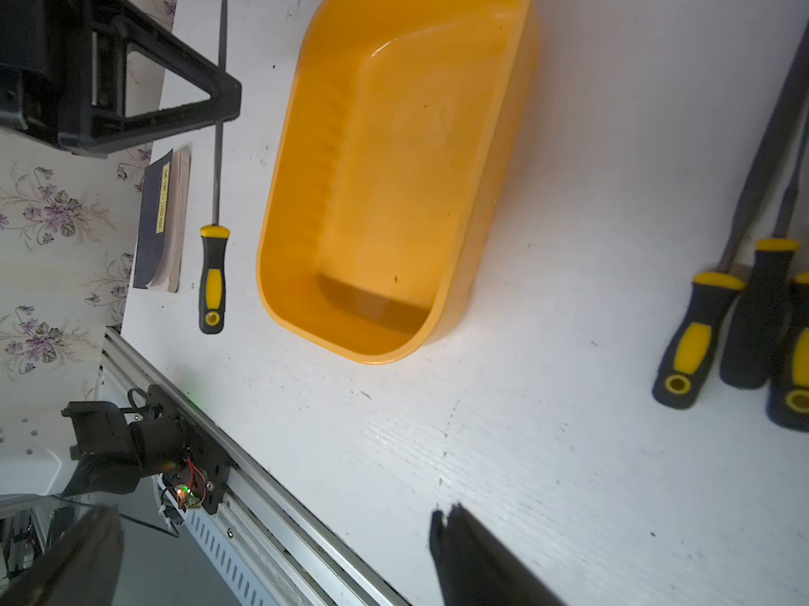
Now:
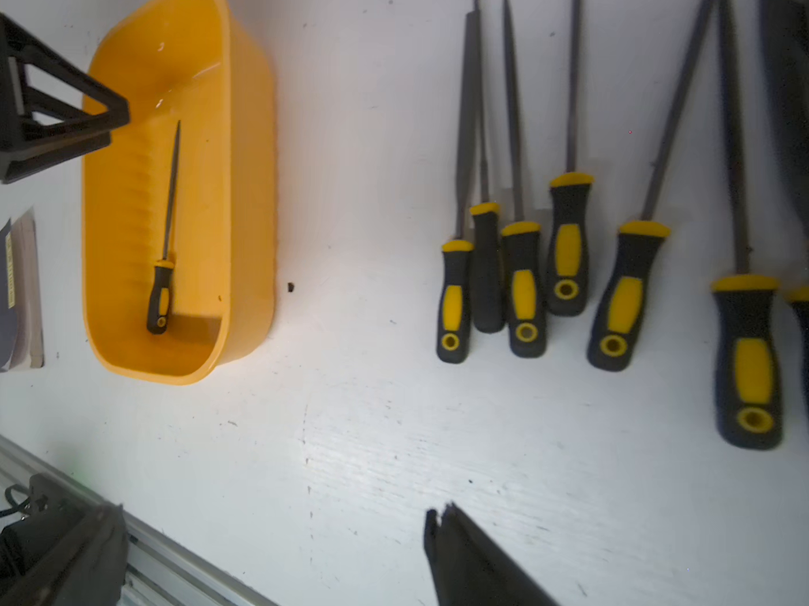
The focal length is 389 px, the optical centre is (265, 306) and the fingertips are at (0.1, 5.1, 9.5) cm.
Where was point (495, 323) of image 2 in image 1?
[752, 379]
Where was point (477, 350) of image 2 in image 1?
[712, 401]
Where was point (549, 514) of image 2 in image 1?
[758, 603]
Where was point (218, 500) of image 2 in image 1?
[332, 459]
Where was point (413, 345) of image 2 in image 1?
[620, 375]
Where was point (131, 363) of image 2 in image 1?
[297, 320]
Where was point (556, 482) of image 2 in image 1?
[781, 573]
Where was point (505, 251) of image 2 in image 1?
[794, 301]
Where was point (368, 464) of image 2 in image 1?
[520, 478]
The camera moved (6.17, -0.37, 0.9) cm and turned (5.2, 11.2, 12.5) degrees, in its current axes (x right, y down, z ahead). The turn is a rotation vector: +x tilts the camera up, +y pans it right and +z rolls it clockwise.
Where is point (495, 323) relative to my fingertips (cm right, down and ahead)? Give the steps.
Match in image 1: (752, 379)
Lens distortion: small
With the camera's turn undone = (752, 379) rotated by (-5.2, -11.2, -12.5) degrees = (603, 317)
Disparity in x = 603 - 495 = 108 px
Pixels from centre = 603 - 265 = 338 px
Depth = (focal length × move right - pixels from centre × move ahead) / disparity = (389 × 6.17 - 338 × 0.9) / 108 = (2400.13 - 304.2) / 108 = 2095.93 / 108 = 19.4 cm
Right of the camera = (x - centre x) × depth / focal length = (495 - 265) × 19.4 / 389 = 11.5 cm
Down from the camera = (y - centre y) × depth / focal length = (323 - 306) × 19.4 / 389 = 0.8 cm
From the fingertips = (right, down, depth) - fingertips = (11.5, 0.8, 19.4) - (0.1, 5.1, 9.5) = (11.4, -4.3, 9.9) cm
Would the fingertips close on that exact spot? no
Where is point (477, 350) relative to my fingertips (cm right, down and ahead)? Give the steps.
Match in image 1: (712, 401)
Lens distortion: small
With the camera's turn undone = (712, 401) rotated by (-5.2, -11.2, -12.5) degrees = (582, 342)
Disparity in x = 582 - 477 = 105 px
Pixels from centre = 582 - 265 = 317 px
Depth = (focal length × move right - pixels from centre × move ahead) / disparity = (389 × 6.17 - 317 × 0.9) / 105 = (2400.13 - 285.3) / 105 = 2114.83 / 105 = 20.1 cm
Right of the camera ≈ 10.9 cm
Down from the camera ≈ 2.1 cm
From the fingertips = (right, down, depth) - fingertips = (10.9, 2.1, 20.1) - (0.1, 5.1, 9.5) = (10.8, -3.0, 10.6) cm
Would the fingertips close on that exact spot? no
